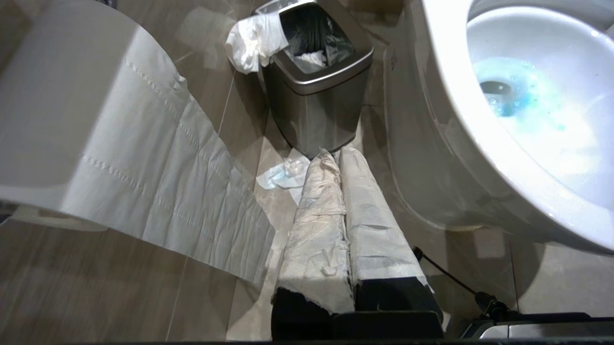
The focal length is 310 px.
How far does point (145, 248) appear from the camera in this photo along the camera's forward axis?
13.51 inches

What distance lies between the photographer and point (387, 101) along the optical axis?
87.5 cm

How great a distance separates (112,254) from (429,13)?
1.568 feet

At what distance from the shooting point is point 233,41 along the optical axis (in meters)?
0.53

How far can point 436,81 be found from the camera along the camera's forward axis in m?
0.40

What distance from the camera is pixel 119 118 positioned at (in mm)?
152

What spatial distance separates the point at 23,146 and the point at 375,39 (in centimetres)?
103.6

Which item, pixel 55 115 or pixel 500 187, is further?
pixel 500 187

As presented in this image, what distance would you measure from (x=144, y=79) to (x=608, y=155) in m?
0.59

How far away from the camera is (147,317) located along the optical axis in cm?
36.4

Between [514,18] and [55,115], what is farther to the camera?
[514,18]

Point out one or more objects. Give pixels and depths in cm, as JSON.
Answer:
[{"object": "steel waste bin", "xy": [319, 101], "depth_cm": 59.2}, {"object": "toilet bowl", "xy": [460, 158], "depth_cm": 38.4}, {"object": "perforated paper sheet", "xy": [158, 158], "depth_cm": 18.6}, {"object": "tiled floor", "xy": [484, 259], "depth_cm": 71.3}]

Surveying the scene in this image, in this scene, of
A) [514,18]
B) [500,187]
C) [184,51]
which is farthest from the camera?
[514,18]

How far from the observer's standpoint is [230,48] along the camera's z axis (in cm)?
52.7

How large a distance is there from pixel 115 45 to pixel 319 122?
20.88 inches

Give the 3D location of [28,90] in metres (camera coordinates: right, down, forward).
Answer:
(-0.118, -0.037, 0.132)

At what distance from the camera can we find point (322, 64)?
2.376ft

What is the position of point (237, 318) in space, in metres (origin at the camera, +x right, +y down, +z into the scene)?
(-0.147, 0.306, 0.674)
